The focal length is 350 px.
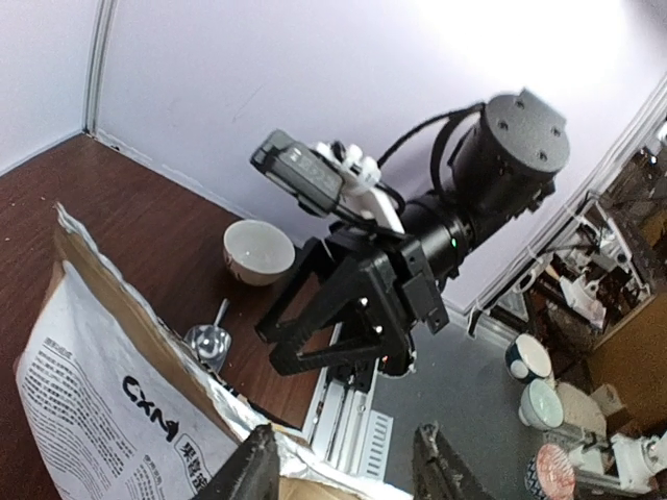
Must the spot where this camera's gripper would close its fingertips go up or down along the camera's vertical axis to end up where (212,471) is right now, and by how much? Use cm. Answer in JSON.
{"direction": "down", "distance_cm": 4.9}

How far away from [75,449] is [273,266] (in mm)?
424

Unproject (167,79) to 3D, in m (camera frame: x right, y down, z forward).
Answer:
(-0.362, -0.373, 0.597)

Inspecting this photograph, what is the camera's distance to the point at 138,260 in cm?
48.7

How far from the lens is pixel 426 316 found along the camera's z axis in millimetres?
198

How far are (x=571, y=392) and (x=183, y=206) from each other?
4.073 feet

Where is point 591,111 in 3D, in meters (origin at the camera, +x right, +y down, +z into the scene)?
(0.435, -0.259, 0.470)

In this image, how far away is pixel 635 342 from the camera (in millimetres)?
1931

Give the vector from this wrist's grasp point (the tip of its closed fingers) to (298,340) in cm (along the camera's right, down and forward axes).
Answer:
(-2.6, -0.9, 9.7)

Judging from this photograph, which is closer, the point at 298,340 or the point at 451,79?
the point at 298,340

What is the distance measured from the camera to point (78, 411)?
16.2 centimetres

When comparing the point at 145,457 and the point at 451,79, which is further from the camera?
the point at 451,79

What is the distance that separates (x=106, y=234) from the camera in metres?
0.488

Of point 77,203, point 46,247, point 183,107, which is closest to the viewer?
point 46,247

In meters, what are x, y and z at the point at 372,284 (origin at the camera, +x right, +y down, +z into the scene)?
(0.016, 0.013, 0.184)

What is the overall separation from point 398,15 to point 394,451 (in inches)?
26.31

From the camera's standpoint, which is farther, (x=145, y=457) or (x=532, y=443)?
(x=532, y=443)

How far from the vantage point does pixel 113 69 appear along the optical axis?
1.954ft

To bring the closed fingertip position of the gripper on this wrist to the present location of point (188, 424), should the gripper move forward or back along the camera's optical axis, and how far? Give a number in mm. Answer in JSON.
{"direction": "forward", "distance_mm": 54}

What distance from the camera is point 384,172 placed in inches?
24.71

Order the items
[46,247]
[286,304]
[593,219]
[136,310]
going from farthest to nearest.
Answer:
1. [593,219]
2. [46,247]
3. [286,304]
4. [136,310]

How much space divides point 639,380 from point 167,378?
283.5 cm

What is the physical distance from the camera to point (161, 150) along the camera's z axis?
0.694m

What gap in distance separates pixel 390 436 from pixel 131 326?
427 millimetres

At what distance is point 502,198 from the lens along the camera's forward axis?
18.8 cm

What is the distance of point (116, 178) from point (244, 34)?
36.8 cm

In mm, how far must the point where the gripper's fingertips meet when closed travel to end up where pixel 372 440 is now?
412
